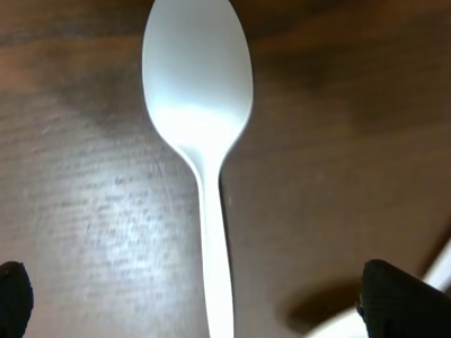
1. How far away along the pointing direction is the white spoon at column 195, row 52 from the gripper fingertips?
5.5 centimeters forward.
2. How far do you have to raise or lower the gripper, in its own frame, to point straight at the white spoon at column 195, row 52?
5.2 centimeters up.
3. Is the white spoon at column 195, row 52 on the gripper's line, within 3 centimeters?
no
